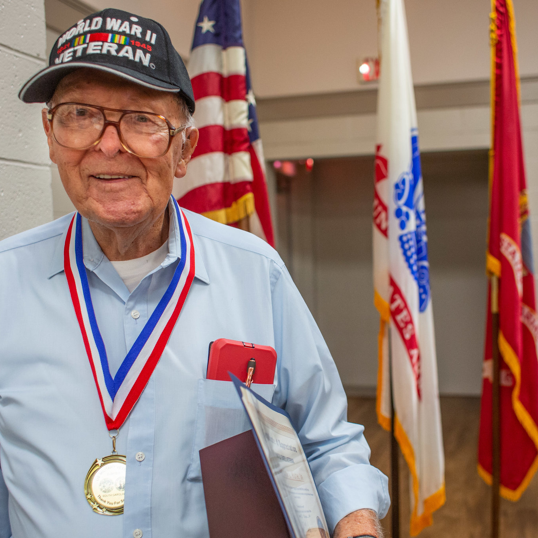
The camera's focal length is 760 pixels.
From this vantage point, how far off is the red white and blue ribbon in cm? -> 87.4 cm
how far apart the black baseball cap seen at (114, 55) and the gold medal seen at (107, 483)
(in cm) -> 46.4 cm
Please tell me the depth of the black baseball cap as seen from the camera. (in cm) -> 82.6 cm
